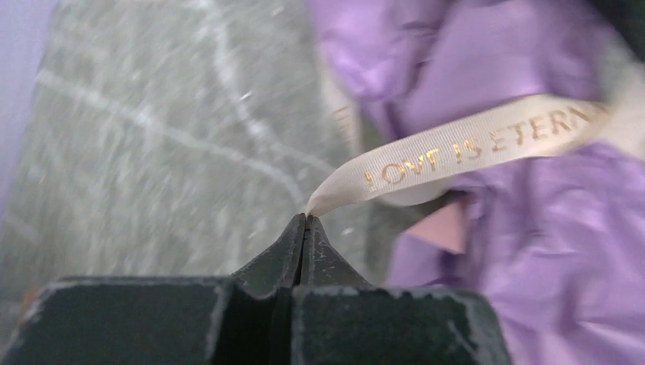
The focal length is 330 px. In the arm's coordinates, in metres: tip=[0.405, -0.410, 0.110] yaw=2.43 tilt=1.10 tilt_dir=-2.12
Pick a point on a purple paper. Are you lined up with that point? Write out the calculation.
Purple paper: at (25, 14)
Going straight down, the gripper lands at: (351, 231)
Gap right in the image ≈ -0.335 m
Gap up in the image ≈ 0.222 m
Image right, in the arm's axes = (cos(yaw), sin(yaw)) = (cos(2.43), sin(2.43)) = (-0.757, 0.653)
Image up, in the arm's axes = (-sin(yaw), cos(yaw)) = (-0.653, -0.757)
Move = gap right × image right + gap up × image up = -0.335 × (-0.757, 0.653) + 0.222 × (-0.653, -0.757) = (0.109, -0.387) m
New position = tip + move = (0.405, -0.410) + (0.109, -0.387) = (0.514, -0.797) m
Length of the move = √(0.109² + (-0.387)²) = 0.402 m
Lined up (within 0.02 m)? 0.402 ≥ 0.02, so no
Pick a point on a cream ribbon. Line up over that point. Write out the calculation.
Cream ribbon: at (543, 125)
Going straight down, the gripper lands at: (351, 231)
Gap right in the image ≈ 0.099 m
Gap up in the image ≈ 0.039 m
Image right, in the arm's axes = (cos(yaw), sin(yaw)) = (cos(2.43), sin(2.43)) = (-0.757, 0.653)
Image up, in the arm's axes = (-sin(yaw), cos(yaw)) = (-0.653, -0.757)
Move = gap right × image right + gap up × image up = 0.099 × (-0.757, 0.653) + 0.039 × (-0.653, -0.757) = (-0.100, 0.035) m
New position = tip + move = (0.405, -0.410) + (-0.100, 0.035) = (0.305, -0.375) m
Length of the move = √((-0.100)² + 0.035²) = 0.106 m
Lined up before moving (within 0.02 m)? 0.106 ≥ 0.02, so no
